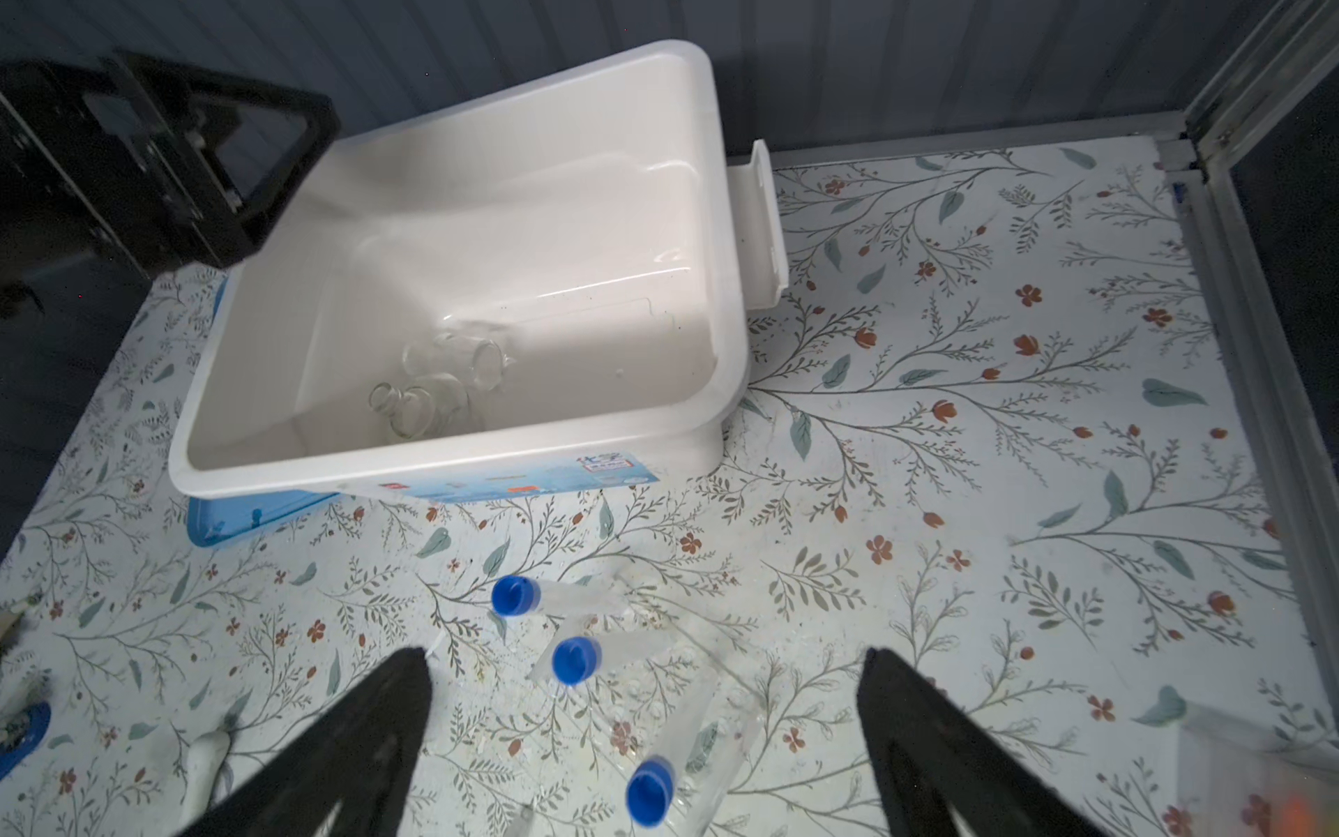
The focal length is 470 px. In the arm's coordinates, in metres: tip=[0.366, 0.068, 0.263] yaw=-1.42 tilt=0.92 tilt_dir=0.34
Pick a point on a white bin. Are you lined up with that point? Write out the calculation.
White bin: at (527, 213)
Spot straight below the gripper: (727, 648)
Gap right in the picture ≈ -0.129 m
Gap up in the picture ≈ 0.298 m
Picture right, in the arm's axes = (cos(yaw), sin(yaw)) = (cos(-1.42), sin(-1.42)) = (0.150, -0.989)
Picture up, in the arm's axes = (-sin(yaw), cos(yaw)) = (0.989, 0.150)
Move = gap right · picture right + gap up · picture up = -0.129 · (0.150, -0.989) + 0.298 · (0.989, 0.150) = (0.275, 0.172) m
Target = tip + move = (0.366, 0.068) + (0.275, 0.172) = (0.641, 0.240) m
Distance to move = √(0.275² + 0.172²) = 0.324 m
Lined up (within 0.02 m)? 0.324 ≥ 0.02, so no
